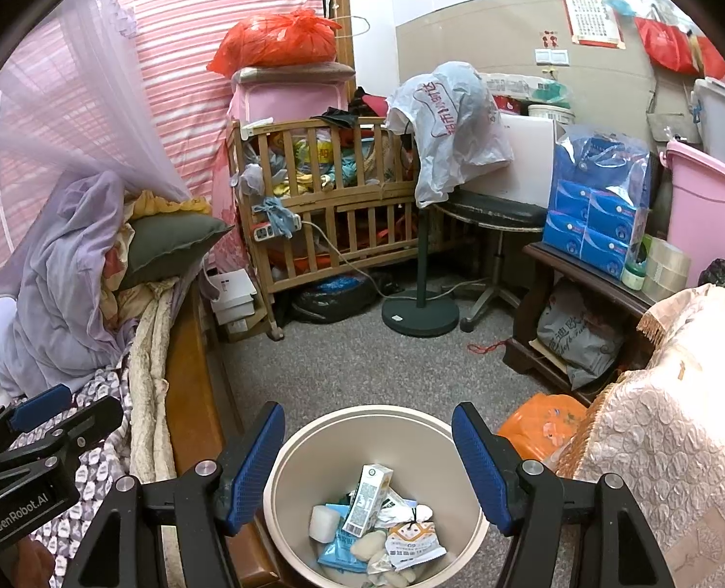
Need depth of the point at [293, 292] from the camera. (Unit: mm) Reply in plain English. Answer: The camera sees the point at [293, 292] at a depth of 1223 millimeters.
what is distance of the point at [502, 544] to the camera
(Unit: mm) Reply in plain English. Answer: The point at [502, 544] sits 419 millimeters from the camera.
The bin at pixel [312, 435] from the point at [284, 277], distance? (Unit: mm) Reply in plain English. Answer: The direct distance between the bin at pixel [312, 435] and the point at [284, 277] works out to 852 millimeters.
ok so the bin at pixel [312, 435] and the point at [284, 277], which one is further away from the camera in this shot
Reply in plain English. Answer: Between the bin at pixel [312, 435] and the point at [284, 277], the greater distance from the camera belongs to the point at [284, 277].
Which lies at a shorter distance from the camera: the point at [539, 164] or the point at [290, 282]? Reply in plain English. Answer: Of the point at [539, 164] and the point at [290, 282], the lower depth value goes to the point at [539, 164].
